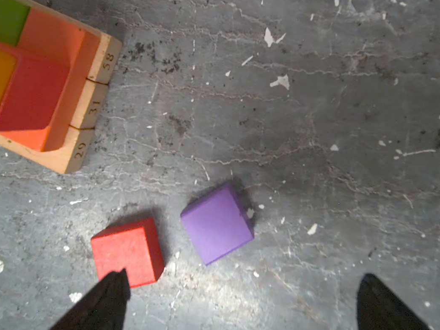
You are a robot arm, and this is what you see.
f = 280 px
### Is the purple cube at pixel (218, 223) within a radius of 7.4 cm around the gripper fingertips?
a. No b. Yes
b.

